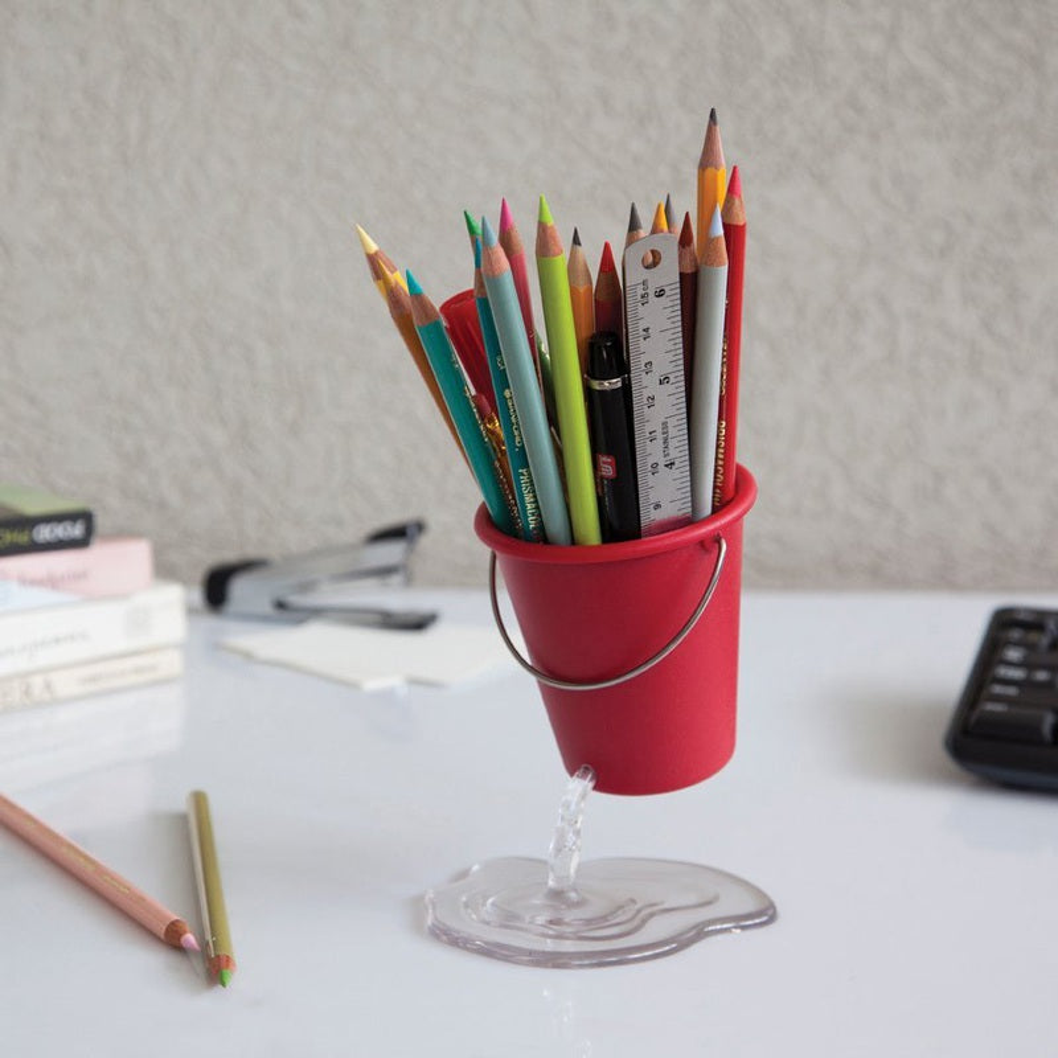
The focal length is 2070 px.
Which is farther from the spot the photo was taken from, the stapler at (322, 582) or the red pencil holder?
The stapler
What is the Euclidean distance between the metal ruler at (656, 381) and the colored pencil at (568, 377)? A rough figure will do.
Around 26 millimetres
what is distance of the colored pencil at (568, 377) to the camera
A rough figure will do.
Around 591 millimetres
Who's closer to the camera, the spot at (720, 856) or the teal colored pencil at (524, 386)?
The teal colored pencil at (524, 386)
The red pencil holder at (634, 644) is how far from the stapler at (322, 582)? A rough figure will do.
Around 489 millimetres
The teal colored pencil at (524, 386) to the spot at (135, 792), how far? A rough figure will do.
Around 278 millimetres
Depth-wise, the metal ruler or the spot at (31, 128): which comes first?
The metal ruler
